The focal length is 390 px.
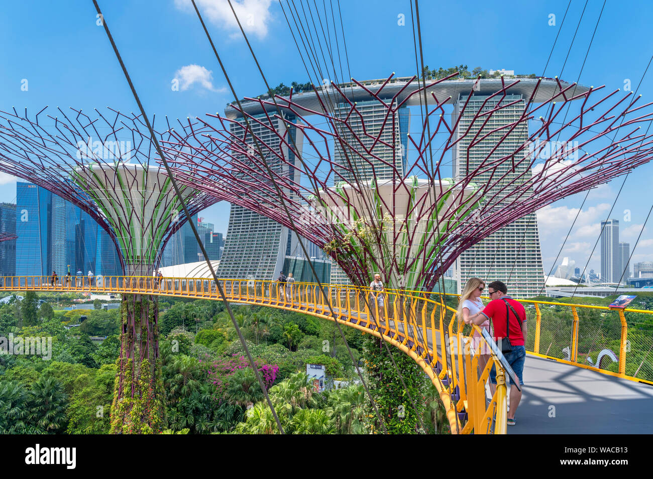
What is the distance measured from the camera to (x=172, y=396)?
21.2 m

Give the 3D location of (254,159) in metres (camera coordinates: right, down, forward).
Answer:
(-1.85, -2.05, 9.98)

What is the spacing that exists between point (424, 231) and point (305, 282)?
12.2ft

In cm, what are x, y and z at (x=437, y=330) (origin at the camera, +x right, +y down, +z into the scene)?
(244, 199, 855)

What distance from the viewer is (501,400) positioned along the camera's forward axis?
2.19 m

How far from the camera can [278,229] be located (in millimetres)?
61594

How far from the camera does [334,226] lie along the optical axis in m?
11.0

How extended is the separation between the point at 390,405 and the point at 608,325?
20.5 feet

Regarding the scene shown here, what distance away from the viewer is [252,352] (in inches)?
1152

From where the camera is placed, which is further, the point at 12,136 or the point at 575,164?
the point at 12,136

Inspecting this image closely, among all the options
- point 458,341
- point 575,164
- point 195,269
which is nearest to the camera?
point 458,341

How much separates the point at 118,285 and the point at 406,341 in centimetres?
1278

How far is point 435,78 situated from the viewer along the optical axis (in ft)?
144

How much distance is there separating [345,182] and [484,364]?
7.99m

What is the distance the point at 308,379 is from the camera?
20.4 meters

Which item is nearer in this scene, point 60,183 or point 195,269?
point 60,183

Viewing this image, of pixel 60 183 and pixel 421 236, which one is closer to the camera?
pixel 421 236

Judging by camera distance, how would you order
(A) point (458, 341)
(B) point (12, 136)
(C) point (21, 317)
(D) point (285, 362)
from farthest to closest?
1. (C) point (21, 317)
2. (D) point (285, 362)
3. (B) point (12, 136)
4. (A) point (458, 341)

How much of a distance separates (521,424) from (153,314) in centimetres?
1627

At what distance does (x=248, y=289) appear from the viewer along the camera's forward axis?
12477 mm

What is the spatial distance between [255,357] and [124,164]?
54.3 ft

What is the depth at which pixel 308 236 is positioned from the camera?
12.0 meters

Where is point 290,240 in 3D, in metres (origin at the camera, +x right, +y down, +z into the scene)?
(-5.93, 0.20, 63.44)
